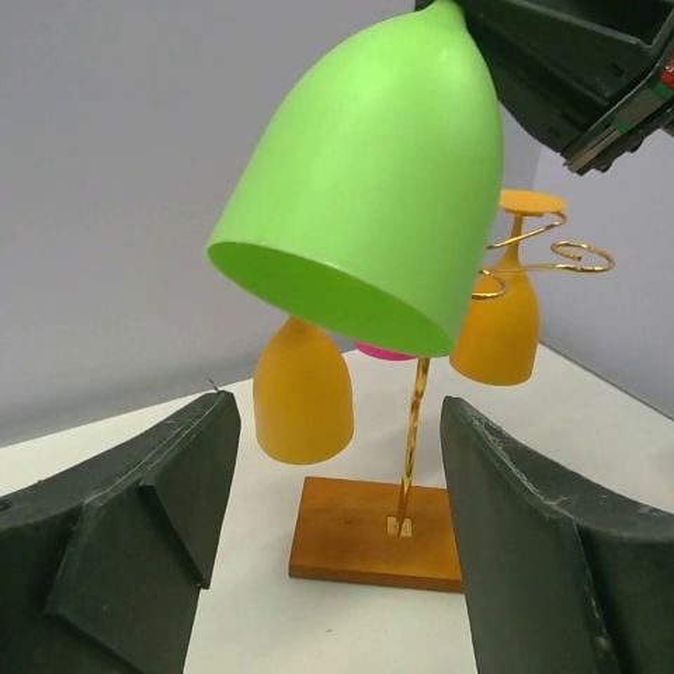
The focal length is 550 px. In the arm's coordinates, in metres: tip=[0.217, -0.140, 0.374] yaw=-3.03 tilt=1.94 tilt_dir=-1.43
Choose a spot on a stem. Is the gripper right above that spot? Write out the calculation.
Stem: at (421, 379)
Where the gripper would land: (337, 402)
Gap right in the image ~ 0.067 m
Gap up in the image ~ 0.245 m
Image right, in the arm's axes = (cos(yaw), sin(yaw)) = (cos(-3.03), sin(-3.03)) = (-0.994, -0.111)
Image up, in the arm's axes = (-sin(yaw), cos(yaw)) = (0.111, -0.994)
Move = gap right * image right + gap up * image up = 0.067 * (-0.994, -0.111) + 0.245 * (0.111, -0.994) = (-0.039, -0.251) m
New position = tip + move = (0.217, -0.140) + (-0.039, -0.251) = (0.178, -0.391) m
Length of the move = sqrt((-0.039)**2 + (-0.251)**2) = 0.254 m
Lined up (within 0.02 m)? 0.254 >= 0.02, so no
